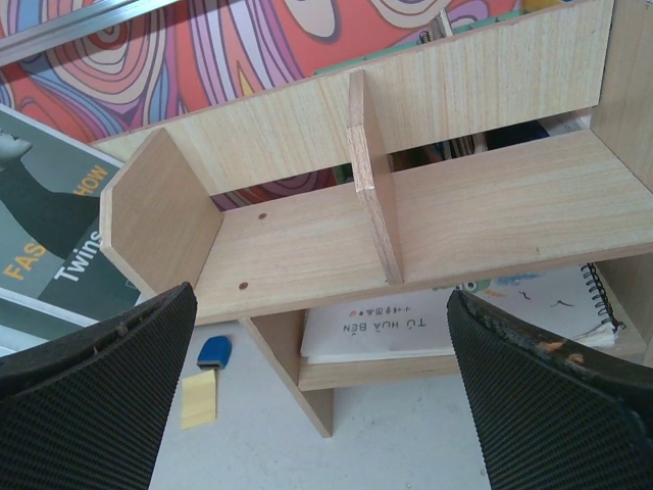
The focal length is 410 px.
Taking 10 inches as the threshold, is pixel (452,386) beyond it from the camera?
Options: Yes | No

Yes

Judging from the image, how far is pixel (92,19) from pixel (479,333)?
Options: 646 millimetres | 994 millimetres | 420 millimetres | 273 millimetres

646 millimetres

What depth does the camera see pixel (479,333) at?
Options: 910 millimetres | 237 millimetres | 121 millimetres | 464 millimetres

121 millimetres

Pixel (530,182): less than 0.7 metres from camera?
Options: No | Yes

Yes

